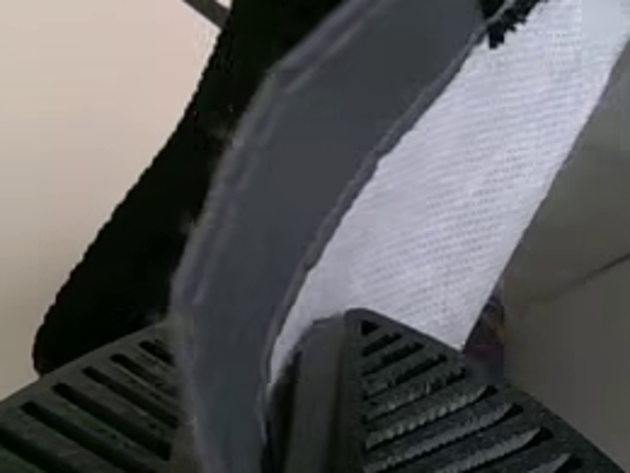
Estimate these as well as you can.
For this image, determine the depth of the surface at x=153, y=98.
around 0.589 metres
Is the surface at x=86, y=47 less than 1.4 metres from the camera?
yes
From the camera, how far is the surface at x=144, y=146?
around 0.568 metres
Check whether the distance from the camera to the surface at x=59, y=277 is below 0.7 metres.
yes
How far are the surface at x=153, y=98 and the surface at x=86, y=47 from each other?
around 0.053 metres
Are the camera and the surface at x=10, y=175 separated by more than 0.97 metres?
no
